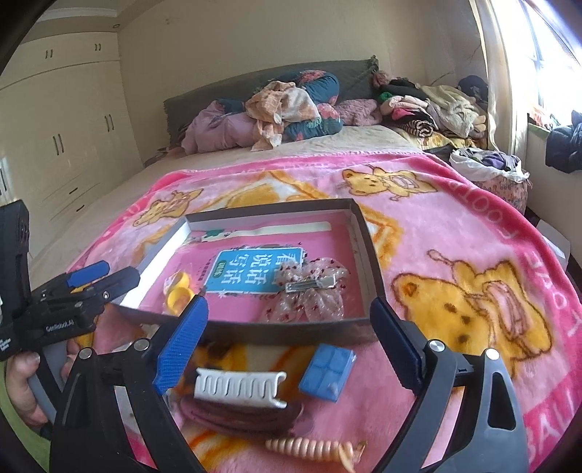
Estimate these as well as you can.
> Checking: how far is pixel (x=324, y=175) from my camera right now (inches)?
21.5 inches.
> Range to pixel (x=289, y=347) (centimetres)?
18.7 centimetres.
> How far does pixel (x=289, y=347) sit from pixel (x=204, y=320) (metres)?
0.108 metres.
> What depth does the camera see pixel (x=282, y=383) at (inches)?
6.4 inches.
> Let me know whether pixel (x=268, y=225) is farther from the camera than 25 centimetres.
Yes.
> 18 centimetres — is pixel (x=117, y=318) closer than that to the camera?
No.
